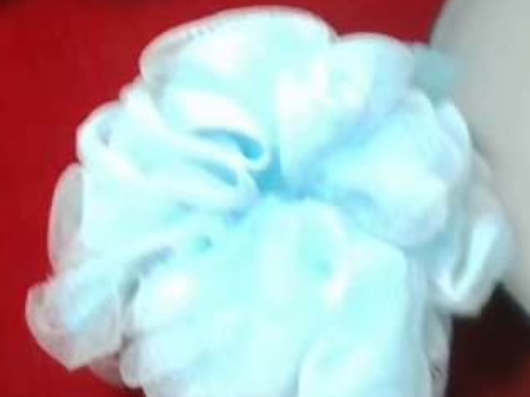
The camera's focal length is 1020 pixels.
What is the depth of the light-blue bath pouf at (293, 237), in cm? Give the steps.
Physical size ≈ 13.4 cm
Endpoints: (66, 173), (490, 294)
Size in pixels = √((490 − 66)² + (294 − 173)²) = 441 px
Depth = focal length × physical size / size in pixels = 1020 × 13.4 / 441 = 31.0 cm
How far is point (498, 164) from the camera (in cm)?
39.3
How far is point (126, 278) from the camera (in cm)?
29.8
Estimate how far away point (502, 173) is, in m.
0.391
